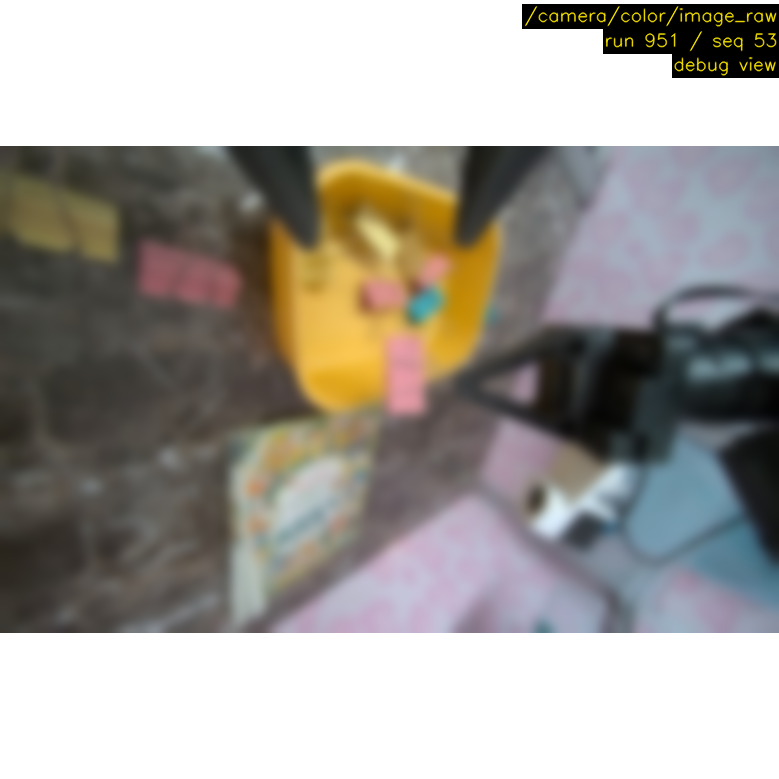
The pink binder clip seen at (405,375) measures 2.8 cm across.
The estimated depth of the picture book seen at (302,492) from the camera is 31.9 cm.
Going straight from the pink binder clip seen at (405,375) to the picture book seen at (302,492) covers 20.8 cm.
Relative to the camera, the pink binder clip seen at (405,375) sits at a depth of 19.6 cm.
